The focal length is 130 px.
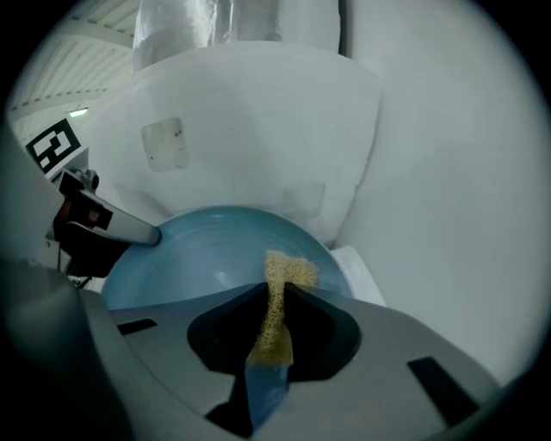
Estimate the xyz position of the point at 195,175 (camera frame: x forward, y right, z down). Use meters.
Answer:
(0.135, -0.095, -0.053)

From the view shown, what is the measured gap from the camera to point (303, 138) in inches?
4.98

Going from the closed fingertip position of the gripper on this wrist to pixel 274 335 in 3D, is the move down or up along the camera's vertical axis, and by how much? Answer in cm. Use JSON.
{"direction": "down", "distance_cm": 5.0}

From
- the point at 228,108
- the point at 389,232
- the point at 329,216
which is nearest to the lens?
the point at 228,108

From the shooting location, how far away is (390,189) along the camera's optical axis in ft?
0.39

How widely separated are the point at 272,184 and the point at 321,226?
11.0 cm

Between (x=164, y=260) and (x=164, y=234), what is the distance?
32mm

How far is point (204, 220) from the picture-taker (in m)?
0.15

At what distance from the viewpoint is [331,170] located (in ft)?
0.50

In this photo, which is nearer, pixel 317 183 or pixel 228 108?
pixel 228 108

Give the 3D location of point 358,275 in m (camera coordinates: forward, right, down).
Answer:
(0.140, 0.103, 0.070)

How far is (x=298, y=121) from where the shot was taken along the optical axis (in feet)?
0.38

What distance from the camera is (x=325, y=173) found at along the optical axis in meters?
0.15

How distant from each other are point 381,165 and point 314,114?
0.327 ft

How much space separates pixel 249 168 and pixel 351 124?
0.426ft

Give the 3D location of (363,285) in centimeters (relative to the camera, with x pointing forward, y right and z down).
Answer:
(13.4, 10.8, 8.2)

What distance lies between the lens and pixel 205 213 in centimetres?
14.9

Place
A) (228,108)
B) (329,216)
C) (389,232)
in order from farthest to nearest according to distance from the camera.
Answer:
(329,216) → (389,232) → (228,108)

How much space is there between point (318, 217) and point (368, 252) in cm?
9.1

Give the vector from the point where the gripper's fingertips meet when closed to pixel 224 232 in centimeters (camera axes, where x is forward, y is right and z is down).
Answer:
(3.9, -5.4, -3.9)

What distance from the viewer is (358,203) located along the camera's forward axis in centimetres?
17.6

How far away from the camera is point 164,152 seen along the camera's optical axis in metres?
0.11

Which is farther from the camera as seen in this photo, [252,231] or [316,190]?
[316,190]

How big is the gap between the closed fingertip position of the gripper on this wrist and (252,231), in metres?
0.06

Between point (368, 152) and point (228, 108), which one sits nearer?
point (228, 108)

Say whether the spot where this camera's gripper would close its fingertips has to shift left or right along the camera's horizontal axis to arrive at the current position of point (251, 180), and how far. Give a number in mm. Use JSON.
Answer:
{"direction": "left", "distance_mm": 22}

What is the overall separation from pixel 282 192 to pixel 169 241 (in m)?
0.16
